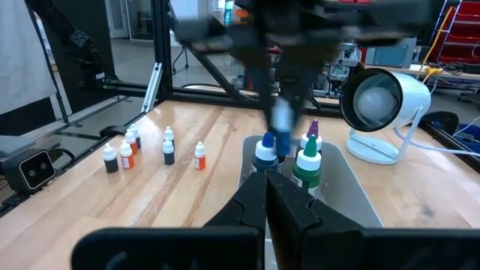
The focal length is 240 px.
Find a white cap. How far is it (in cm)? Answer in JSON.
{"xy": [109, 151], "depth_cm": 38.2}
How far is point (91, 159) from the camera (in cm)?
42.5
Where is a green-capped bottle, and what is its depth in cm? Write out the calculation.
Pixel: (307, 171)
Edge pixels: (295, 162), (320, 167)
Apparent span = √((320 - 295)² + (167 - 162)²) = 25 px
True span ≈ 2.9 cm
Depth = focal length × true span / apparent span = 240 × 2.9 / 25 = 27.8 cm
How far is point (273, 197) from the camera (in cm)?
8.3
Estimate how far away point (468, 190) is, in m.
0.405
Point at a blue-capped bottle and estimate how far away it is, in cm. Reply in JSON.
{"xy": [265, 160], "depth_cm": 29.9}
